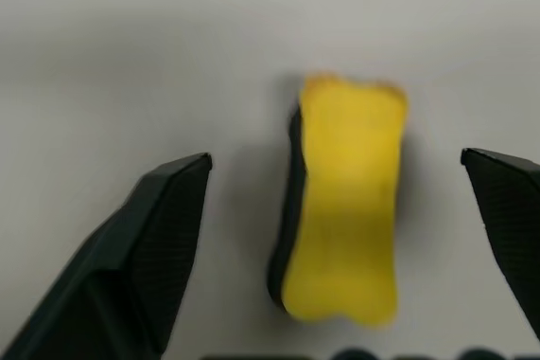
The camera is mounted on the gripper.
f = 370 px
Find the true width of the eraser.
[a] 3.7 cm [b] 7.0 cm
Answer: a
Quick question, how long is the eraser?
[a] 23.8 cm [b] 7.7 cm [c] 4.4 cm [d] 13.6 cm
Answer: b
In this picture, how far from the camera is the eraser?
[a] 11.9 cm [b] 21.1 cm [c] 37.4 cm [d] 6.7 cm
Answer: a
